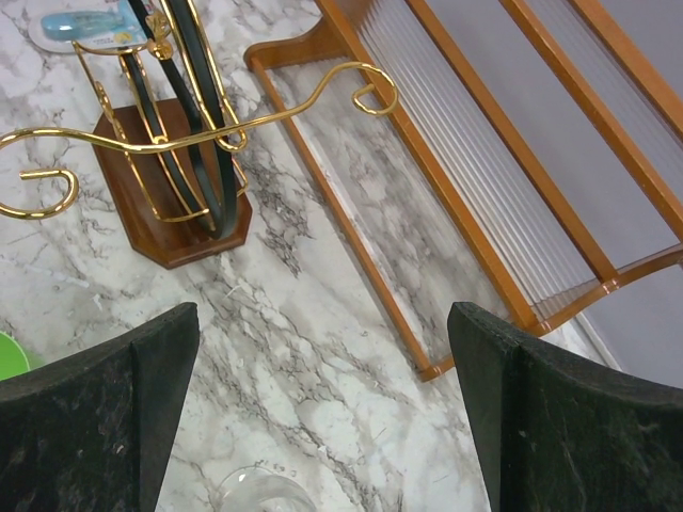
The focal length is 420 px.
(1) Which one is more in the foreground, pixel [195, 486] or pixel [564, 273]?
Solution: Pixel [195, 486]
(2) How much deeper does pixel [253, 52] sit in the image than pixel [527, 428] (centimeters)?
Solution: 47.7 centimeters
(3) What's the distance from my viewpoint to pixel [580, 98] (centimeters)?
Solution: 30.6 centimeters
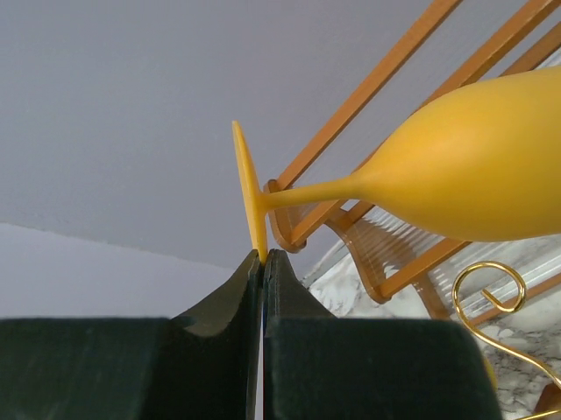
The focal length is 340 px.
(4) Which one is more in the foreground, pixel [383, 115] or pixel [495, 170]?
Solution: Pixel [495, 170]
(5) How much deeper does pixel [315, 103] sit in the image than pixel [325, 210] (centimeters)?
Solution: 14.8 centimeters
(6) What's the distance from my viewpoint to pixel [292, 331] (centimeters)?
Solution: 3.3 centimeters
